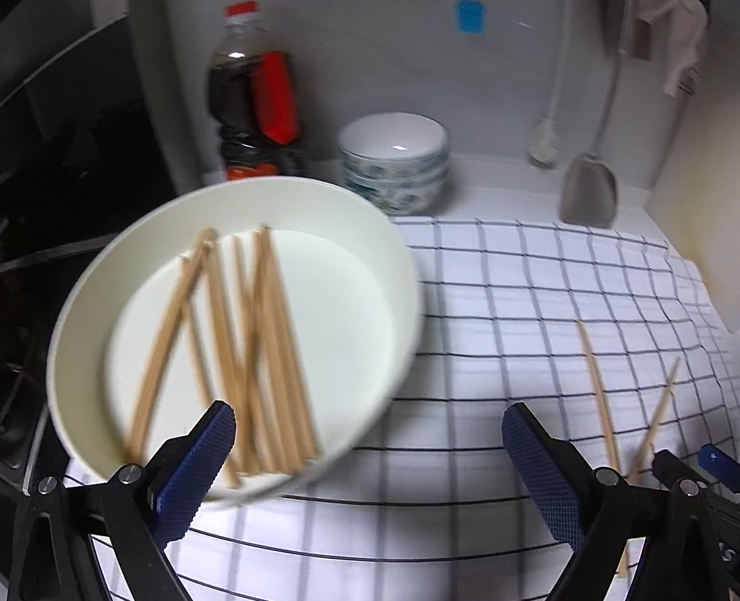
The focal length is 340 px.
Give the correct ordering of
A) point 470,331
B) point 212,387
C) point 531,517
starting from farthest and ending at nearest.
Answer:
point 470,331 → point 212,387 → point 531,517

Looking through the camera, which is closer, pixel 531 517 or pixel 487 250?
pixel 531 517

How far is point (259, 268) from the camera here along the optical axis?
294 millimetres

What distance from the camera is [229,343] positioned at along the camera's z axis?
24.1 cm

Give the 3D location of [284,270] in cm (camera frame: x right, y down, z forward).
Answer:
(-7.7, -2.7, 29.7)

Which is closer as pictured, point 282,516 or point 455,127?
point 282,516

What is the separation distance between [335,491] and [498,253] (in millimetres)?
267

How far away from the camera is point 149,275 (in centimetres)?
29.3

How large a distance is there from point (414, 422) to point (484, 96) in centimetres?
38.0

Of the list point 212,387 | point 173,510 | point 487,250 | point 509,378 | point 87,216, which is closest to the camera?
point 173,510

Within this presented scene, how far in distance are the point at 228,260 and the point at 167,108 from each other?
0.723ft

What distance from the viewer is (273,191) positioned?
0.307 m

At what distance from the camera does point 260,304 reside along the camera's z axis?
0.883 ft

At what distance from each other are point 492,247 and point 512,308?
0.233ft

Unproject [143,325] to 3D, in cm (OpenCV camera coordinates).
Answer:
(-20.7, 2.1, 25.7)

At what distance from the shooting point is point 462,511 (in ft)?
0.603

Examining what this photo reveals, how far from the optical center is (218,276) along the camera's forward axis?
0.288 metres

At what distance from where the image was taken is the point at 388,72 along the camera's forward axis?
33.4cm

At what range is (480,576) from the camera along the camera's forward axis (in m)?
0.152

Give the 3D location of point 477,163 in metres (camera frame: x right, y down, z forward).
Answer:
(0.145, -0.187, 0.417)

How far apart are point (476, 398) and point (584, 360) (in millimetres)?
114

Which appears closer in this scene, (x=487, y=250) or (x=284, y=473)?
(x=284, y=473)

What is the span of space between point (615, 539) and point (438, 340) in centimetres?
23.5
